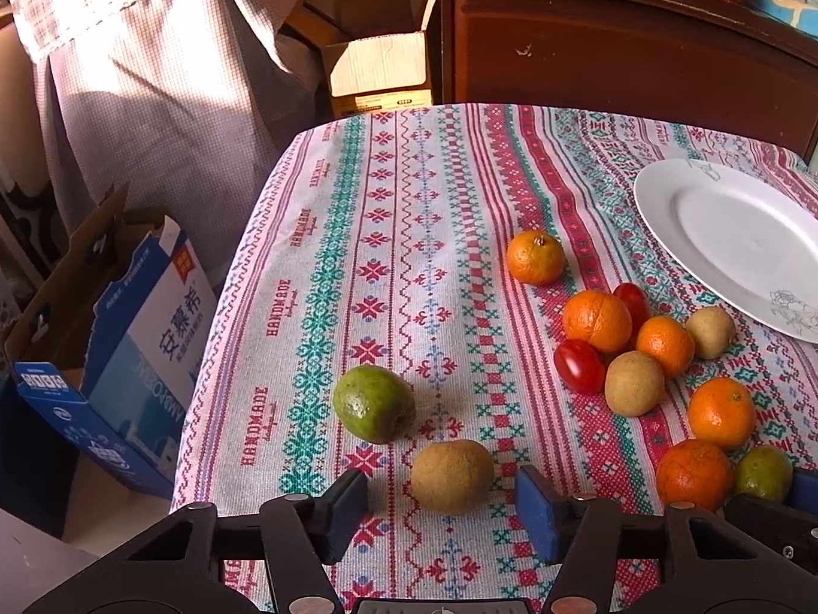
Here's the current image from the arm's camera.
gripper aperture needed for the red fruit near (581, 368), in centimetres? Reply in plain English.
To grasp the red fruit near (581, 368), the gripper must open about 2.2 cm.
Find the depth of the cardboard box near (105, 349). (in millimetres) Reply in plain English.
From the lens, the cardboard box near (105, 349) is about 321 mm away.
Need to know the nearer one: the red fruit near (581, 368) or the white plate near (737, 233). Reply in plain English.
Depth-wise, of the red fruit near (581, 368) and the white plate near (737, 233), the nearer is the red fruit.
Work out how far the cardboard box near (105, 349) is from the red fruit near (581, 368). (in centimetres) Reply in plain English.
Straight-line distance, the cardboard box near (105, 349) to the red fruit near (581, 368): 39.1 cm.
